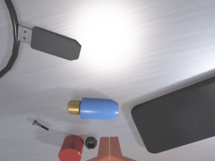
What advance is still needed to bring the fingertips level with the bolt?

1.9 cm

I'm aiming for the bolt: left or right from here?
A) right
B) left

B)

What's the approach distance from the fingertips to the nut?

1.8 cm

